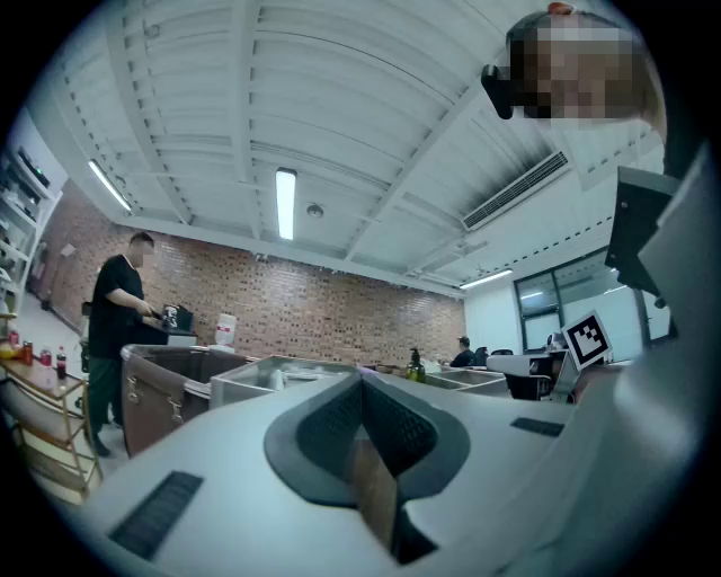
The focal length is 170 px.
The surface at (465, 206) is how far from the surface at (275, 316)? 3.97 metres.
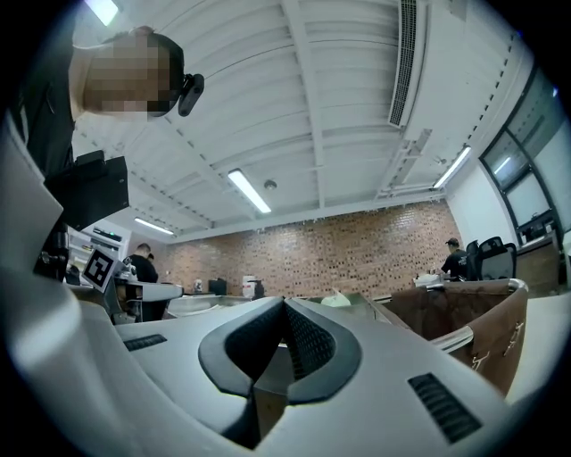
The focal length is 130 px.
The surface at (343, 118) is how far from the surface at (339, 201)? 2.40 metres.
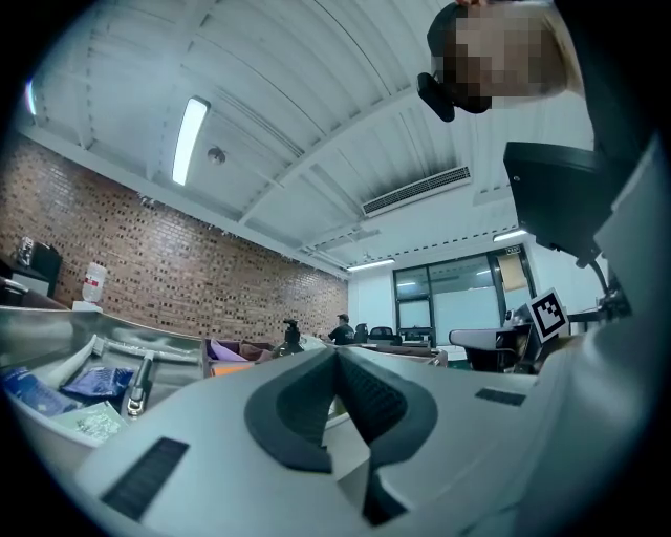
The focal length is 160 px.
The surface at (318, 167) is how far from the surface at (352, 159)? 0.54 metres.
